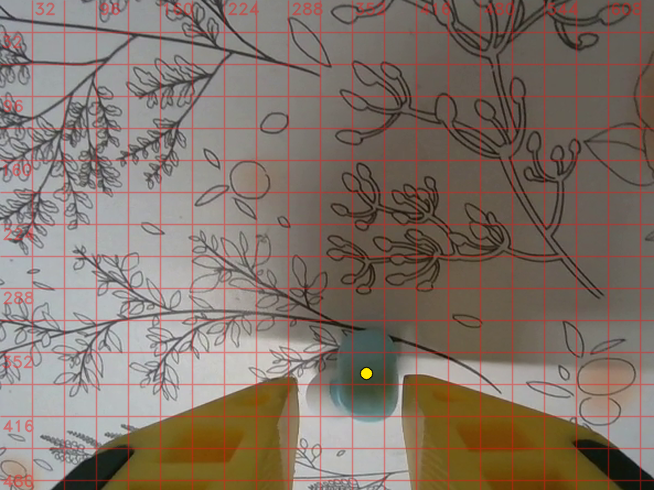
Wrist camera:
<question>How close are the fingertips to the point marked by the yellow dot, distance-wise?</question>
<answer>0.006m</answer>
